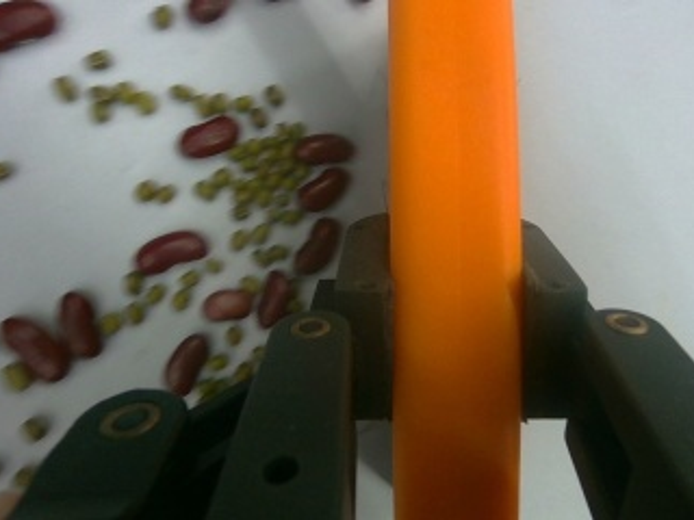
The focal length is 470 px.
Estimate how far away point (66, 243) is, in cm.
11.1
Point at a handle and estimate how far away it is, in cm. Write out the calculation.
Pixel: (456, 131)
Edge pixels: (392, 261), (522, 258)
Span in the image = √((522 - 392)² + (261 - 258)²) = 130 px
True span ≈ 1.9 cm
Distance from the camera = focal length · true span / span in the image = 470 · 1.9 / 130 = 6.9 cm
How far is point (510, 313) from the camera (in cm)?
6.7
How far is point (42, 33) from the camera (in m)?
0.109
